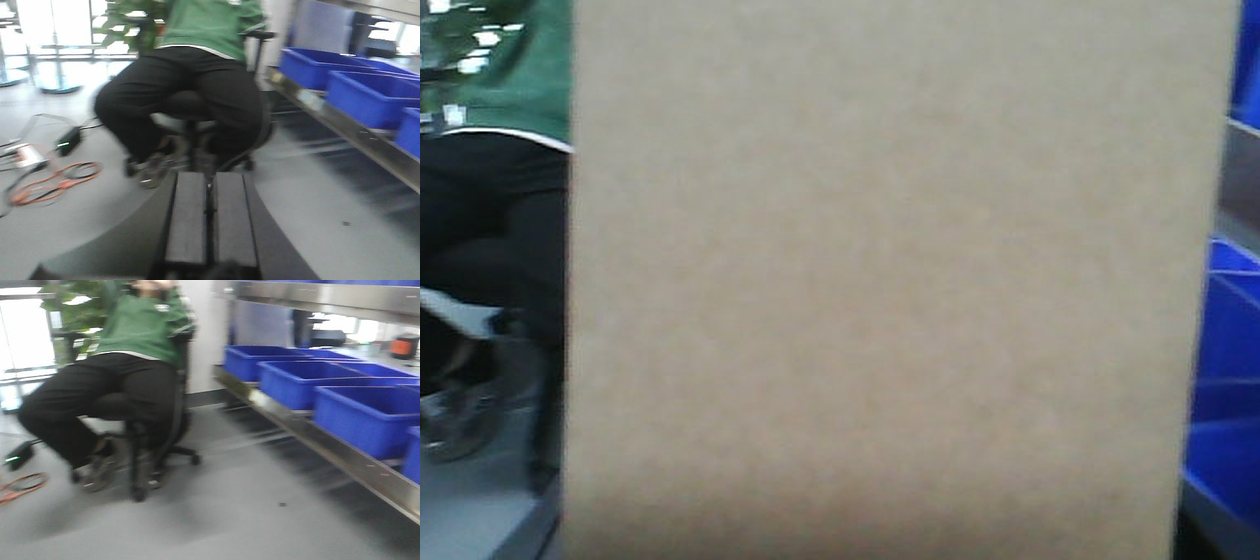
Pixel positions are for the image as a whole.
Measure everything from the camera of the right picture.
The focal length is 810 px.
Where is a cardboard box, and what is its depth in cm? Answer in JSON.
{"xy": [894, 310], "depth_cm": 7.0}
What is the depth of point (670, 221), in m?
0.07
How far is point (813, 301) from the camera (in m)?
0.07
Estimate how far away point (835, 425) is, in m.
0.07
